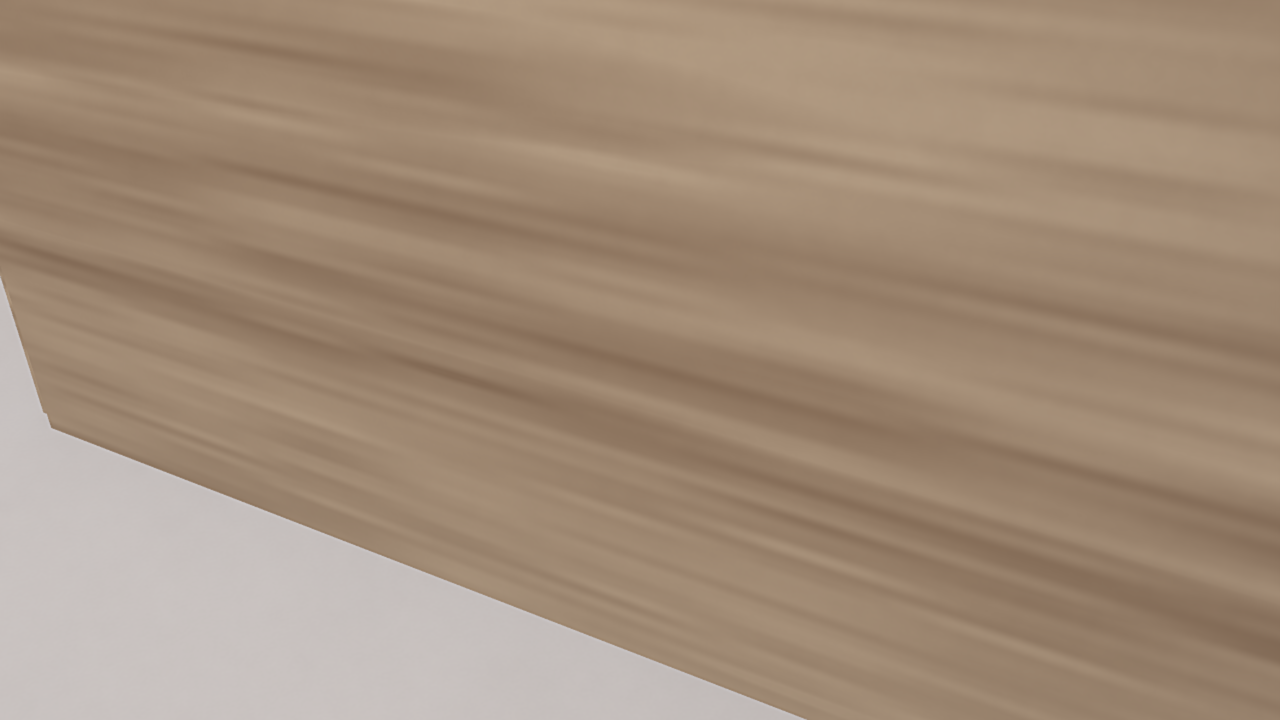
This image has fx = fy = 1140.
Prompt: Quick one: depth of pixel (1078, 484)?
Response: 14.4 cm

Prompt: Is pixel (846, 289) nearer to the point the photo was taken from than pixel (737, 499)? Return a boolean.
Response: true

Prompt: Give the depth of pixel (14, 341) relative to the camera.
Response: 29.5 cm

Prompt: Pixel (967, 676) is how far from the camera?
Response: 16.7 cm

